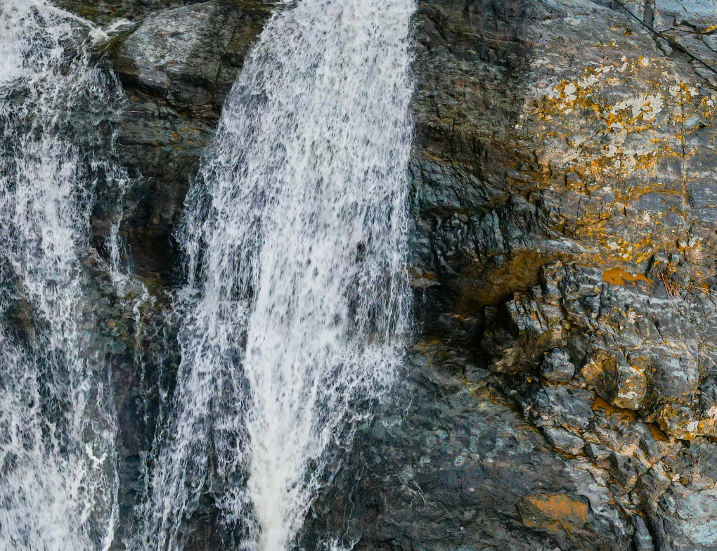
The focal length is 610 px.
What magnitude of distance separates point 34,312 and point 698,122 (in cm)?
761

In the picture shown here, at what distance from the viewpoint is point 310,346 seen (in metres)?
6.97

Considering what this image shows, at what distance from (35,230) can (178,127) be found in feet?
6.64

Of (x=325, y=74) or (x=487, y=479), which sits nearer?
(x=487, y=479)

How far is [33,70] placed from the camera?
721 cm

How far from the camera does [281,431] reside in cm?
678

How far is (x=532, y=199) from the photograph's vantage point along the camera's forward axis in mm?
6578

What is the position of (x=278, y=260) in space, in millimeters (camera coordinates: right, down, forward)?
(-952, -234, 7086)

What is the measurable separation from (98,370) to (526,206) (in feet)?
16.3

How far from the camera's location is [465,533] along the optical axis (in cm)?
610

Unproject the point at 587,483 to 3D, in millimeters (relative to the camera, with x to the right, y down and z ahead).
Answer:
(2061, 1805, 6116)

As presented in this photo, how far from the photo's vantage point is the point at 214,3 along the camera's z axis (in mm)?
7625

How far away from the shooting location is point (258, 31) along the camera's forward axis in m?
7.57

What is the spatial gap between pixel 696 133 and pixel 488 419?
3810 mm

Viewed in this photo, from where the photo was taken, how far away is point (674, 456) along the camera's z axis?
620 cm

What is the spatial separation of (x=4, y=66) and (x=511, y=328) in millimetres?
6972

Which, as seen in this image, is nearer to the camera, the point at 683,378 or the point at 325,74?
the point at 683,378

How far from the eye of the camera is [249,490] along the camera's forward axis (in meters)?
6.65

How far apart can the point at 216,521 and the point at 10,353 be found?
2.85 metres

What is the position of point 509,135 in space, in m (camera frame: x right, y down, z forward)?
(1.66, -1.60, 6.69)
